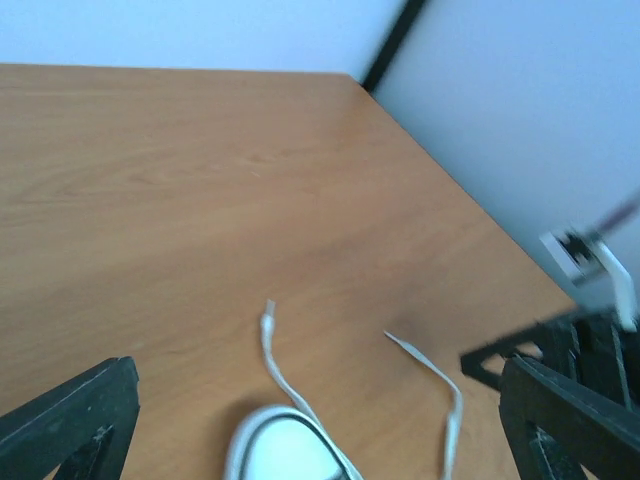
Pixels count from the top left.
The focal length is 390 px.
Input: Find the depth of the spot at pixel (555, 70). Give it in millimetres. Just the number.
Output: 590
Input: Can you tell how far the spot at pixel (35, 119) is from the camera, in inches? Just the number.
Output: 15.2
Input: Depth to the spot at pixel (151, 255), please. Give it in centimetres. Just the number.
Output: 34.1
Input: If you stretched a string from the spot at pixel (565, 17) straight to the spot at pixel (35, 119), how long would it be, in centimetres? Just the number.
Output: 70.2
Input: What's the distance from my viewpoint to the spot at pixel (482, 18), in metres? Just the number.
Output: 0.649
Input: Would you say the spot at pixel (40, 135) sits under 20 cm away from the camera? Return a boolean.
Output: false
